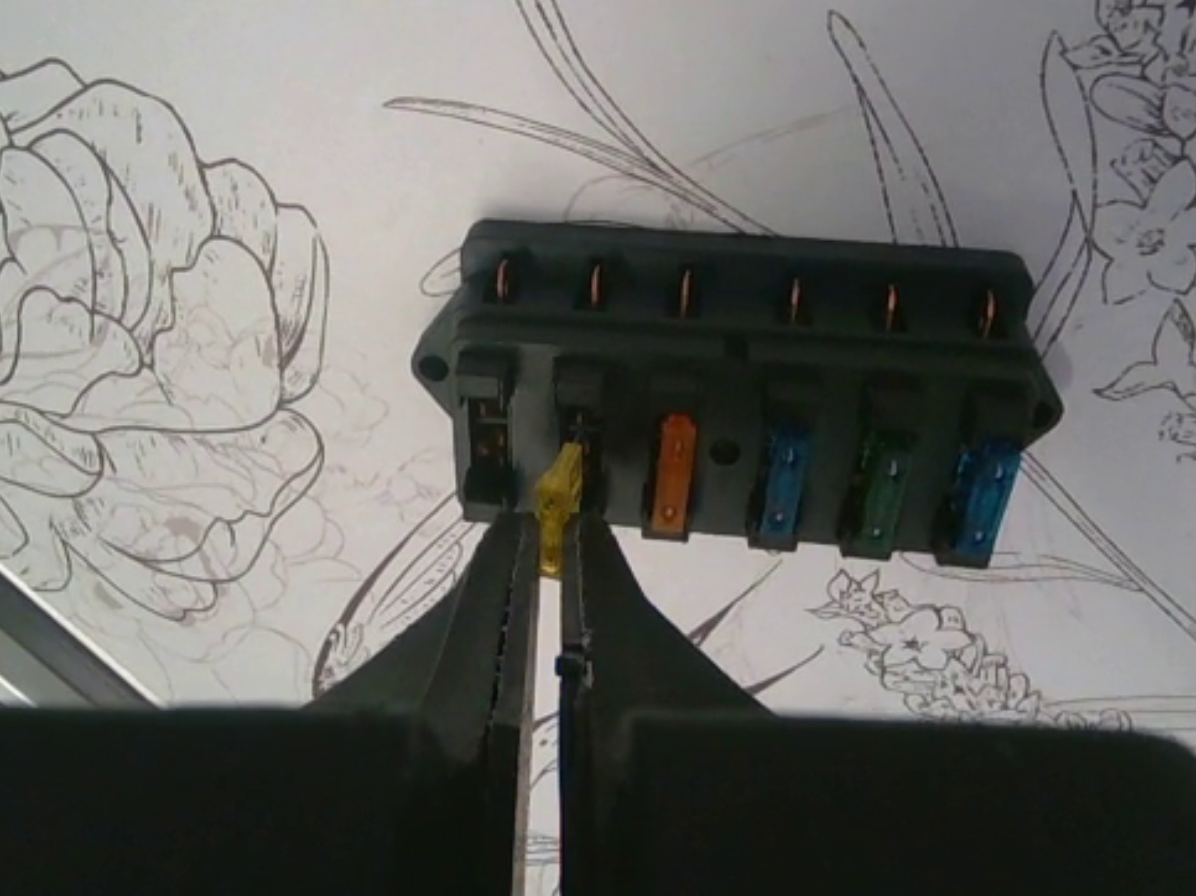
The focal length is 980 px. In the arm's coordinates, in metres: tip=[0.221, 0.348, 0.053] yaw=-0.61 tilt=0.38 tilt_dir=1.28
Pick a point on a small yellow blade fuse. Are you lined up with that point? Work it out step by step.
Small yellow blade fuse: pixel (560, 488)
Going straight down, the gripper lands at: (537, 485)
Error right in the image ≈ 0.006 m
Error up in the image ≈ 0.010 m
Image right, in the arm's axes = (cos(yaw), sin(yaw)) = (cos(-0.61), sin(-0.61)) = (0.820, -0.573)
Image up, in the arm's axes = (-sin(yaw), cos(yaw)) = (0.573, 0.820)
Move = error right * image right + error up * image up = 0.006 * (0.820, -0.573) + 0.010 * (0.573, 0.820) = (0.011, 0.005) m
New position = tip + move = (0.221, 0.348) + (0.011, 0.005) = (0.232, 0.353) m
Length of the move = sqrt(0.011^2 + 0.005^2) = 0.012 m
Lined up (within 0.02 m)? 0.012 < 0.02, so yes
